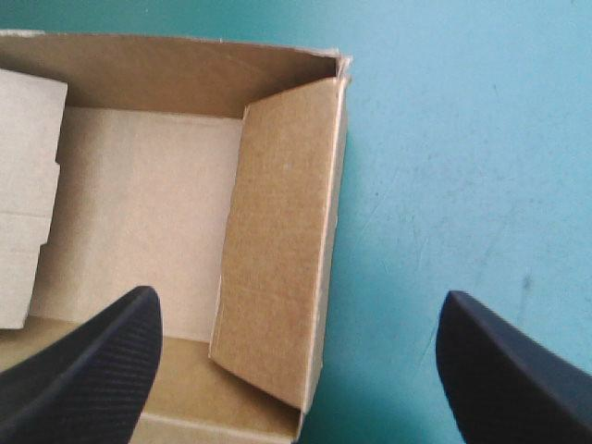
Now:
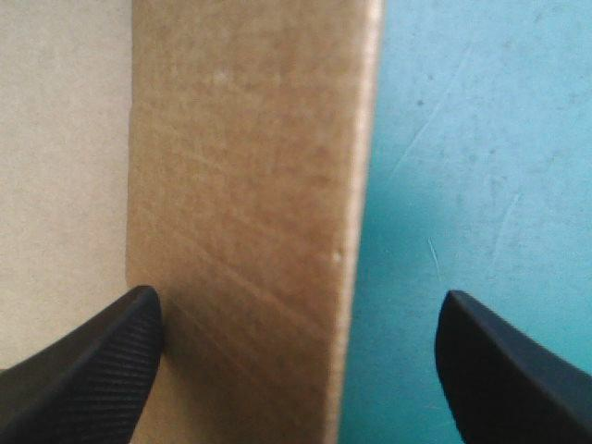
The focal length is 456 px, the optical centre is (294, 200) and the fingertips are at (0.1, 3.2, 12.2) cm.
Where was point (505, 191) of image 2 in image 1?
[420, 236]
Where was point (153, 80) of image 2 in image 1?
[251, 172]
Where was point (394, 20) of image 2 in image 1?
[364, 158]
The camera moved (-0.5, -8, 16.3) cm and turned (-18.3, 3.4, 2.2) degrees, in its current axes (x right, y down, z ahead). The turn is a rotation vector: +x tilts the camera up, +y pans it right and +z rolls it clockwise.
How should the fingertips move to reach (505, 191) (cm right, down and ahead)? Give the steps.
Same point in image 1: (420, 236)
Lens distortion: small
Without the rotation = (420, 236) rotated by (18.3, -3.4, -2.2) degrees = (393, 84)
Parallax in x = 393 - 505 = -112 px
Pixels from centre = 393 - 294 = 99 px
Depth = (focal length · move right - pixels from centre · move ahead) / parallax = (456 · (-0.5) - 99 · 16.3) / (-112) = (-228 - 1613.7) / (-112) = -1841.7 / (-112) = 16.4 cm
Right of the camera = (x - centre x) · depth / focal length = (505 - 294) · 16.4 / 456 = 7.6 cm
Down from the camera = (y - centre y) · depth / focal length = (191 - 200) · 16.4 / 456 = -0.3 cm
Offset = (right, down, depth) - fingertips = (7.6, -0.3, 16.4) - (0.1, 3.2, 12.2) = (7.5, -3.5, 4.2) cm
Is that point where the fingertips would close? no
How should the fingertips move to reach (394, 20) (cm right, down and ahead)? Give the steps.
Same point in image 1: (364, 158)
Lens distortion: small
Without the rotation = (364, 158) rotated by (18.3, -3.4, -2.2) degrees = (336, 0)
Parallax in x = 336 - 394 = -58 px
Pixels from centre = 336 - 294 = 42 px
Depth = (focal length · move right - pixels from centre · move ahead) / parallax = (456 · (-0.5) - 42 · 16.3) / (-58) = (-228 - 684.6) / (-58) = -912.6 / (-58) = 15.7 cm
Right of the camera = (x - centre x) · depth / focal length = (394 - 294) · 15.7 / 456 = 3.4 cm
Down from the camera = (y - centre y) · depth / focal length = (20 - 200) · 15.7 / 456 = -6.2 cm
Offset = (right, down, depth) - fingertips = (3.4, -6.2, 15.7) - (0.1, 3.2, 12.2) = (3.3, -9.4, 3.5) cm
Is that point where the fingertips would close? no
